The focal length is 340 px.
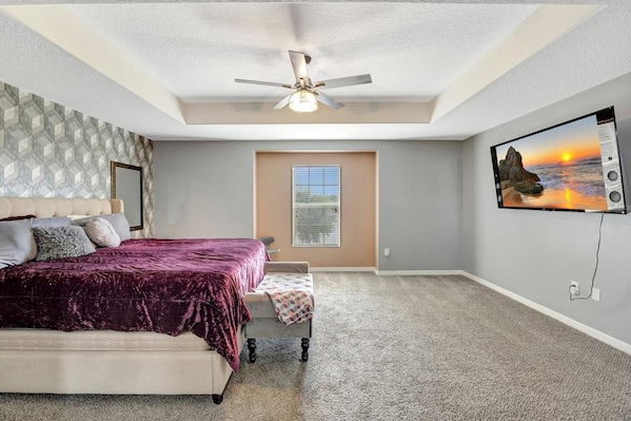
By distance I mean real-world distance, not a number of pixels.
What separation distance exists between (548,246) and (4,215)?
17.3 feet

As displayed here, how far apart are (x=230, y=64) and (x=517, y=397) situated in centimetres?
353

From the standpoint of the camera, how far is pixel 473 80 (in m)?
3.39

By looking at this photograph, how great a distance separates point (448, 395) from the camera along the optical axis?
2.24 meters

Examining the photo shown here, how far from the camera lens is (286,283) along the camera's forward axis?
3.26 metres

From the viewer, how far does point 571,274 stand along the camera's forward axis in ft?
11.5

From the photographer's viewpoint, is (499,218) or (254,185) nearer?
(499,218)

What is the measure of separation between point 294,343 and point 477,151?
4096mm

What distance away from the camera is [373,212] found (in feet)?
20.4

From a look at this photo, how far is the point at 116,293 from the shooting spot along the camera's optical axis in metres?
2.11

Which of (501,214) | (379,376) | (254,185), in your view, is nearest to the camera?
(379,376)

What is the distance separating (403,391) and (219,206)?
4.38 m

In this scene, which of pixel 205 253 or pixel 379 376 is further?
pixel 205 253

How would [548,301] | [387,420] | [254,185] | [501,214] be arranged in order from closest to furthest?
[387,420] → [548,301] → [501,214] → [254,185]

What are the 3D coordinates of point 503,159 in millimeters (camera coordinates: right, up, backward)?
(2321, 628, -4282)

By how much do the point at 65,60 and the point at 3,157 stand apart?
1.19 meters

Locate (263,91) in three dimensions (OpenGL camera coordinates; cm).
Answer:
(-63, 146, -417)

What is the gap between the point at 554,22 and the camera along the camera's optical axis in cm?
228

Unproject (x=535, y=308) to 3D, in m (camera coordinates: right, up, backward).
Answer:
(2.53, -1.12, -4.00)

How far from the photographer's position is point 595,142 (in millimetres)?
2899

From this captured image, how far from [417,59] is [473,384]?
2751 mm

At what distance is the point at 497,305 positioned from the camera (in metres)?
4.14

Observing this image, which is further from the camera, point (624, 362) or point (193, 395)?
point (624, 362)
